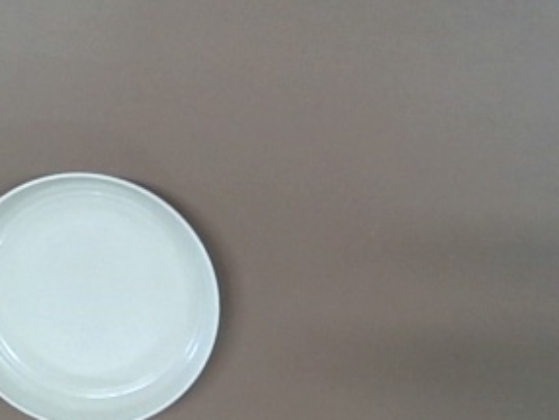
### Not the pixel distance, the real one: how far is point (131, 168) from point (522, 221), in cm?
about 29.1 cm

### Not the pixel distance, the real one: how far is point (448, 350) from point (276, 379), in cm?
about 13.4 cm

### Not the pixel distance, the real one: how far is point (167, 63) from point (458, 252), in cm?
about 25.7 cm

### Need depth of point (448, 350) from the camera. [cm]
about 59.5 cm

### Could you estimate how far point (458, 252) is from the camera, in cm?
about 58.0 cm

